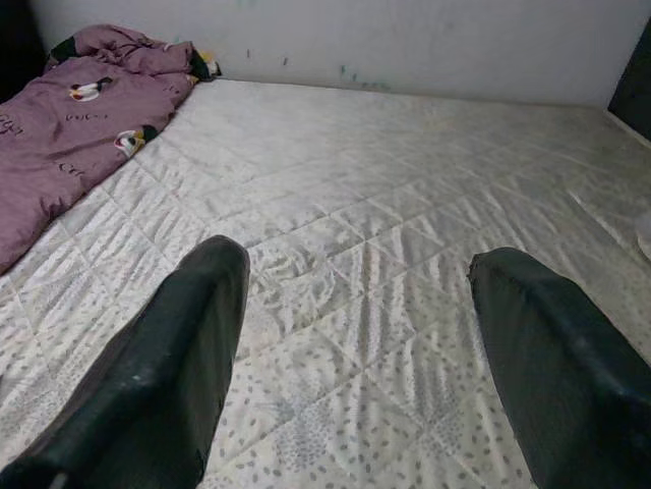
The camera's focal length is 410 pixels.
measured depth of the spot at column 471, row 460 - 43 cm
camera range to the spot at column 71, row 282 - 61 cm
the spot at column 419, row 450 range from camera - 44 cm
